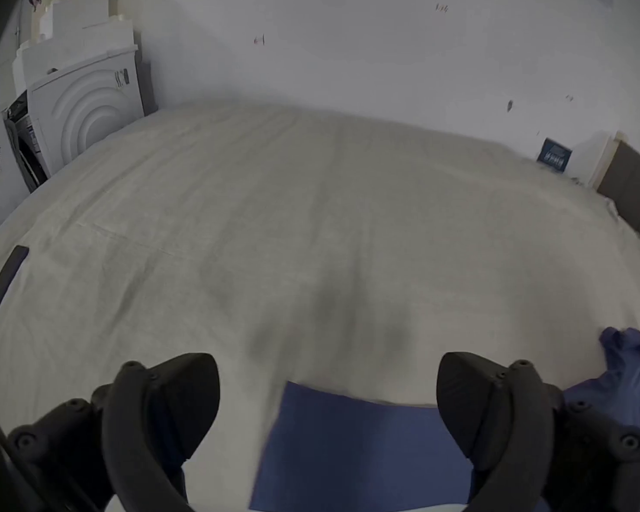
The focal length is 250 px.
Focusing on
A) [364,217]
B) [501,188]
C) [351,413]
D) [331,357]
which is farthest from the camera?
[501,188]

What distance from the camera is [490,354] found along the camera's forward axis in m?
0.21

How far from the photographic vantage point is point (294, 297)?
24.8cm

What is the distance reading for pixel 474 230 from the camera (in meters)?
0.34

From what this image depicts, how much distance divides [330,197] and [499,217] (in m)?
0.32

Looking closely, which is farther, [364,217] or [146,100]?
[146,100]

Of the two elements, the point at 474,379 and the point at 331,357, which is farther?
the point at 331,357

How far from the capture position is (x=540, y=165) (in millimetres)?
642

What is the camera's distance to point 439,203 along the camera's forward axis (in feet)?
1.26

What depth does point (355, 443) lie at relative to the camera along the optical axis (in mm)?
158

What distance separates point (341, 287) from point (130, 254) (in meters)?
0.28

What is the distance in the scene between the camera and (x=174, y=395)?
0.06 metres

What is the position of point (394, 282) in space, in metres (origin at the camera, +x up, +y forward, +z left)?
(-0.031, 0.267, -0.084)

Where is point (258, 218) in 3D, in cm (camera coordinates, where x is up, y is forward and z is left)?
(5.0, 32.6, 8.4)

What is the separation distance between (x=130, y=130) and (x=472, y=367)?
1.01m

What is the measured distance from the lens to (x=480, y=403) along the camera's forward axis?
0.06m

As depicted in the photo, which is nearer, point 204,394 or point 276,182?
point 204,394

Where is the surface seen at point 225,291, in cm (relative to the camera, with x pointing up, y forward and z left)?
(-3.8, 24.8, 10.1)

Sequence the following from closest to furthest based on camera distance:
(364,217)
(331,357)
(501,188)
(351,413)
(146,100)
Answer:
(351,413) < (331,357) < (364,217) < (501,188) < (146,100)

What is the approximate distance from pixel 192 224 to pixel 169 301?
121mm

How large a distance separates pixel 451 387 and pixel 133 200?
48.5 centimetres

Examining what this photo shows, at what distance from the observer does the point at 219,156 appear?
45.5 cm

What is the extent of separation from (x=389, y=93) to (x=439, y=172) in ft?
1.63
